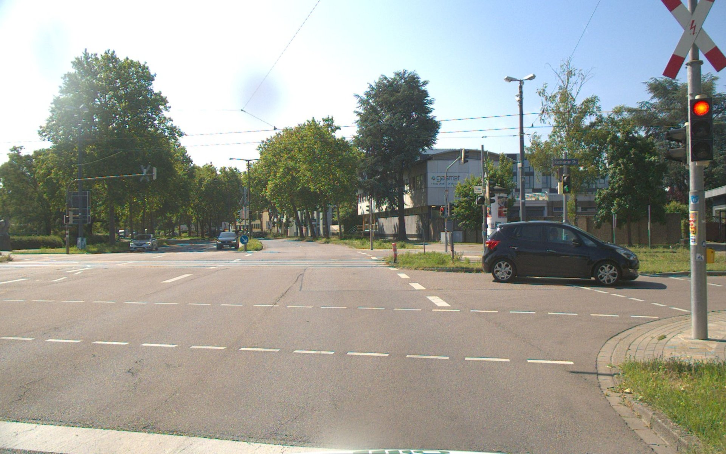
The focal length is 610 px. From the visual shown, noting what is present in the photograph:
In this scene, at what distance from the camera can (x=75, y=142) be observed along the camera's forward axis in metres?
60.8

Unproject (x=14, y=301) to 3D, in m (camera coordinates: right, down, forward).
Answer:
(-7.41, 1.56, 12.76)

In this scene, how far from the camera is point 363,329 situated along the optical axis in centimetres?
906

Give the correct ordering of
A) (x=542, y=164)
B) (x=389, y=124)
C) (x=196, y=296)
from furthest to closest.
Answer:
(x=389, y=124) → (x=542, y=164) → (x=196, y=296)

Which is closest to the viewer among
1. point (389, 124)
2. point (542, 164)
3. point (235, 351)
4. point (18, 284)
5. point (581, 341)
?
point (235, 351)

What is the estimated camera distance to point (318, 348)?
7.59 meters

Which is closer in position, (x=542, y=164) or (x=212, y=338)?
(x=212, y=338)

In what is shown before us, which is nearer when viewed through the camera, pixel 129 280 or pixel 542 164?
pixel 129 280

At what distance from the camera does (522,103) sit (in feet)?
130

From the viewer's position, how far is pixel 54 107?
5753 cm

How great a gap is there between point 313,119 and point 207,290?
160 ft

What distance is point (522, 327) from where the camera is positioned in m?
9.30

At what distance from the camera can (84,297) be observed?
13.6 meters

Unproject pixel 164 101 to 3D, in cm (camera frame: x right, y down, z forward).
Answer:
(-2034, -1150, 6068)

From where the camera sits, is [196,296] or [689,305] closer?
[689,305]

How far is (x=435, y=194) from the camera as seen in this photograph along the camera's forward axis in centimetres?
6679

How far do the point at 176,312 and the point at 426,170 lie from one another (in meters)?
57.2

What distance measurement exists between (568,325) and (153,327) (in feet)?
20.9

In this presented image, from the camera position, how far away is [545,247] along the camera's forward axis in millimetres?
16122

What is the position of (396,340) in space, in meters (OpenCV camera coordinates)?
(0.37, 1.50, 8.22)

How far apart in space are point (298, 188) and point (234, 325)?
69.5 m

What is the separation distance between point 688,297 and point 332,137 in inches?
2137

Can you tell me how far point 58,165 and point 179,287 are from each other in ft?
160
